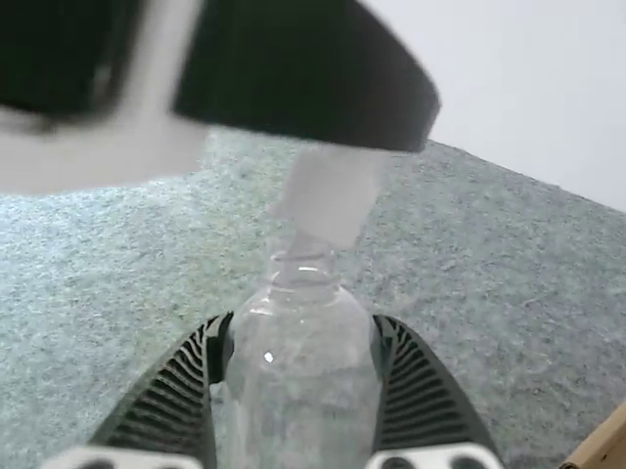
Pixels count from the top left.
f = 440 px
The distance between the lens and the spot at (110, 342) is 25.8 centimeters.
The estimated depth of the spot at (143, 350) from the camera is 25.4 centimeters.
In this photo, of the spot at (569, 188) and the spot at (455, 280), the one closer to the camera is the spot at (455, 280).
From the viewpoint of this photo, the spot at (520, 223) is 34.3 centimeters away.
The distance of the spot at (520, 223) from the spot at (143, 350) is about 28.2 centimeters.
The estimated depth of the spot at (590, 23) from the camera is 33.7 centimeters.
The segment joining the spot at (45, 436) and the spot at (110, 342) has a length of 5.7 centimeters.
